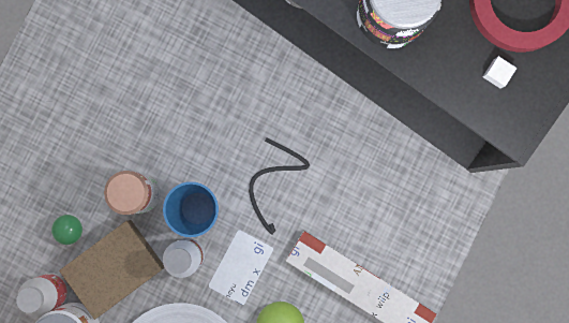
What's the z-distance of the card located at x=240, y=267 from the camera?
1.31 metres.

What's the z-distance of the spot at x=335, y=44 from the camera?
1.31 metres.

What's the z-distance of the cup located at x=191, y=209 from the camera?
1.31 metres.

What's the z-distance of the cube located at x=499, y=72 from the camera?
1.02 metres.

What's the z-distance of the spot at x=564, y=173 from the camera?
1.95 metres.

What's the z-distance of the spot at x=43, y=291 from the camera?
1.21 metres.

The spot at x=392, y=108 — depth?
1.31 metres.

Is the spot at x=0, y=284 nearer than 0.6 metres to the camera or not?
No.

